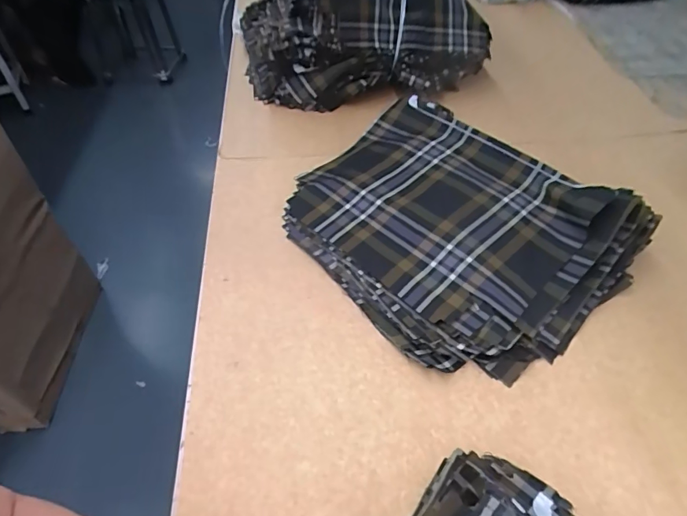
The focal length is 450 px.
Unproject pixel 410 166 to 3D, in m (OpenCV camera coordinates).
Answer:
(0.092, -0.125, 0.614)

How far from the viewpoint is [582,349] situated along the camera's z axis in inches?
18.23

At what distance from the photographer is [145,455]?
1168 mm

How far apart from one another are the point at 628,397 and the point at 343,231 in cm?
34.5

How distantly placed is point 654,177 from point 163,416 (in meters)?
1.222

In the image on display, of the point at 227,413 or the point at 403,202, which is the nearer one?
the point at 227,413

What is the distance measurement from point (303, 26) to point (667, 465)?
69.6cm

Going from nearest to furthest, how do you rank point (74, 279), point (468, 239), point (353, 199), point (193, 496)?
point (193, 496) < point (468, 239) < point (353, 199) < point (74, 279)

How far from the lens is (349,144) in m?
0.681

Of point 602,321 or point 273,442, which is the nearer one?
point 273,442

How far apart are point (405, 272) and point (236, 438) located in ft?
0.801

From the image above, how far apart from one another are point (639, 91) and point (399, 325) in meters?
0.686

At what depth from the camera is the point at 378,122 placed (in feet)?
2.280

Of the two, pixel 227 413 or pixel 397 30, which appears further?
pixel 397 30

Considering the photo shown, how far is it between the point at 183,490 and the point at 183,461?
0.89 inches

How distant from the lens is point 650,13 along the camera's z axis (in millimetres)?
1021

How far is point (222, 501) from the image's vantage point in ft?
1.178

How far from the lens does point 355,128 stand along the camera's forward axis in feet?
2.313

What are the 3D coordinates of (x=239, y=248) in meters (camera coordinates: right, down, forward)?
(-0.129, -0.012, 0.554)

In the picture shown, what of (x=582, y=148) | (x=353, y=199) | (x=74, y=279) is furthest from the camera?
(x=74, y=279)

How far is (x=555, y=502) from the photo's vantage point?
0.322 metres

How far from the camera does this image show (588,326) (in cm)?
48.0

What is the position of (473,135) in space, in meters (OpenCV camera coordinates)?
(0.183, -0.172, 0.629)
